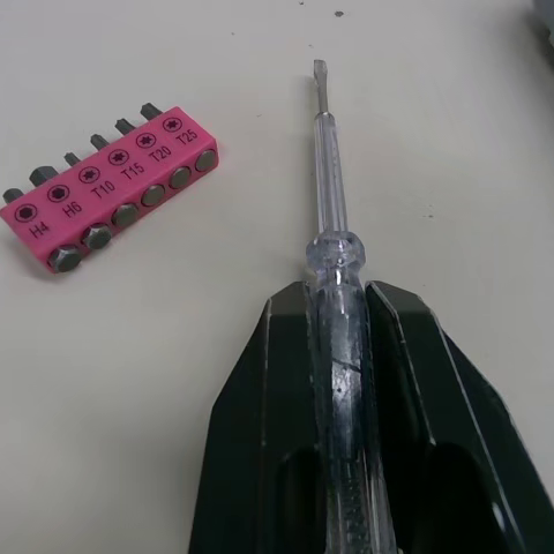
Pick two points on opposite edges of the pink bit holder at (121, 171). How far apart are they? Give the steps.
Real size ≈ 5.5 cm
Opposite edges: (22, 242), (194, 120)
Size in the image = √((194 − 22)² + (242 − 120)²) = 211 px
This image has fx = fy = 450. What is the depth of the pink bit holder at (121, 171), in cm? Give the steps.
Depth = focal length × real size ÷ size in the image = 450 × 5.5 ÷ 211 = 11.7 cm
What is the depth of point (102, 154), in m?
0.122
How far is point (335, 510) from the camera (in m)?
0.071
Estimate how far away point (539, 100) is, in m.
0.147
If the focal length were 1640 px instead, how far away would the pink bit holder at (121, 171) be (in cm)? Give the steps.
Depth = focal length × real size ÷ size in the image = 1640 × 5.5 ÷ 211 = 42.7 cm
